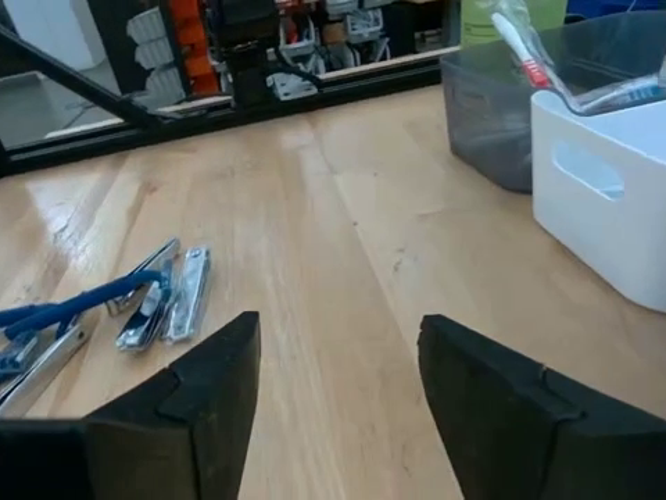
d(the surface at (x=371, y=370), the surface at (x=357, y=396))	0.018 metres
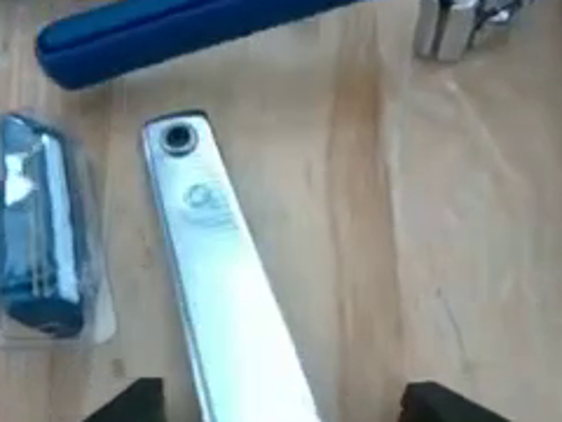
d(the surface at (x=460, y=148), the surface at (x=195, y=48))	0.044 metres
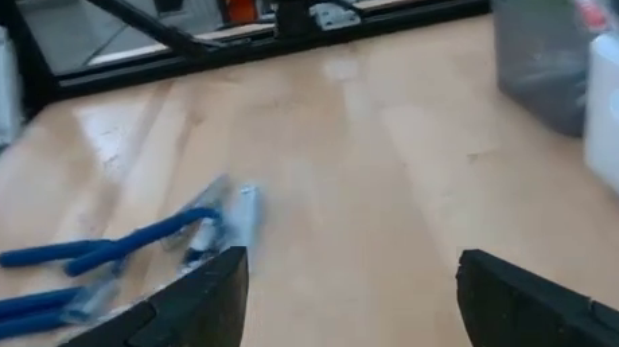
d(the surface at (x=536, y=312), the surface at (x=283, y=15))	0.555 metres
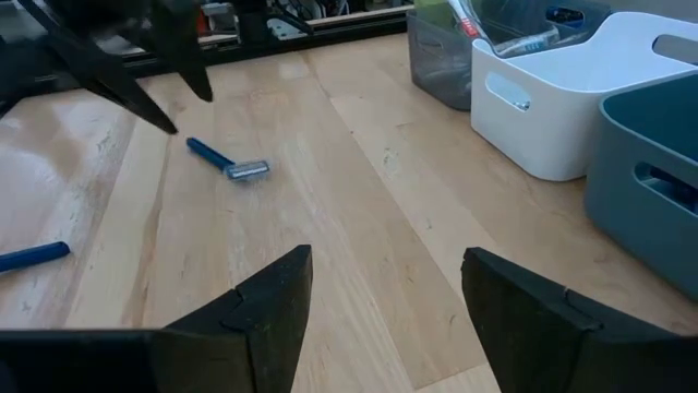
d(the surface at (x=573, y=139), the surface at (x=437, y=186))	0.104 metres
